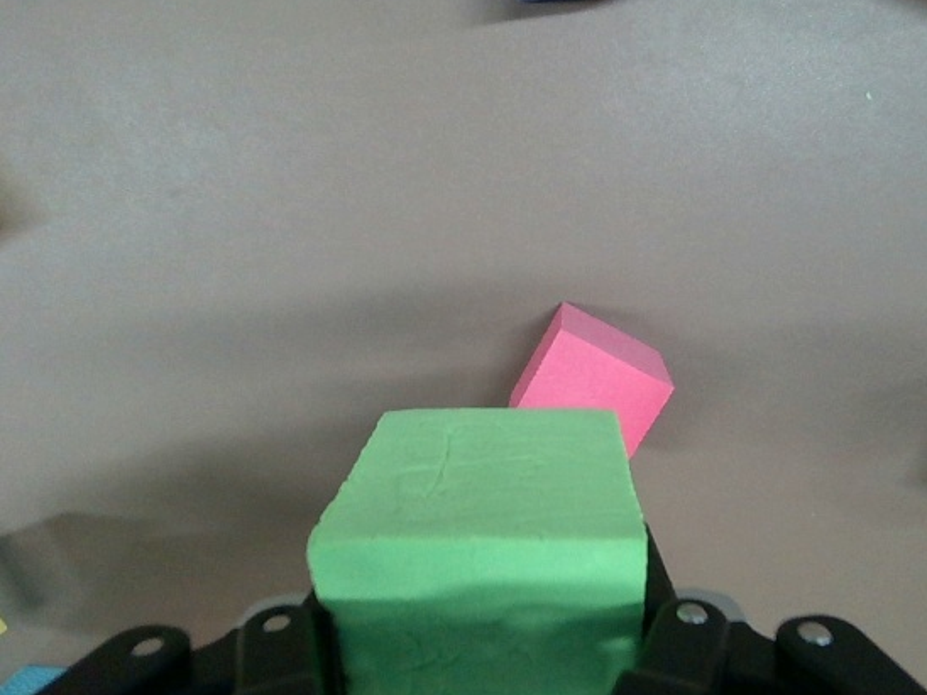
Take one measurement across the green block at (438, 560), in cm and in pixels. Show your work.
True size ≈ 5.9 cm
Edge pixels: (308, 560), (645, 560)
Size in the image = 645 - 308 = 337 px
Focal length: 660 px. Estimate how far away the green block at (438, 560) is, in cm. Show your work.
Distance from the camera = focal length × true size / size in the image = 660 × 5.9 / 337 = 11.6 cm
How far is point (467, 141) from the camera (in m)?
0.338
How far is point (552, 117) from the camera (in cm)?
33.3
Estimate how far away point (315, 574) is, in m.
0.115
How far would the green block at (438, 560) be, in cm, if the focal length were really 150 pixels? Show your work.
Distance from the camera = focal length × true size / size in the image = 150 × 5.9 / 337 = 2.6 cm
